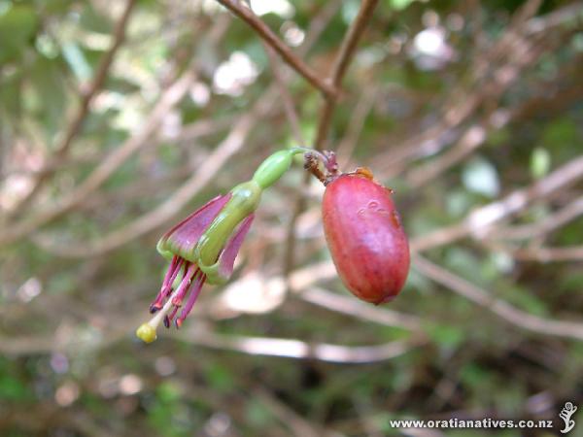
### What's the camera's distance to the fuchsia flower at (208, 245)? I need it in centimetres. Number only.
8.6

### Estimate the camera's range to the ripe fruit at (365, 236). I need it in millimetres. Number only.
81

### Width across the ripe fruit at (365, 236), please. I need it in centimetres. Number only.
0.6

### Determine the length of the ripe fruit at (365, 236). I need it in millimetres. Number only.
11

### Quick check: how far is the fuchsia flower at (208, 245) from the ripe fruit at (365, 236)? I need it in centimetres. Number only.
1.5

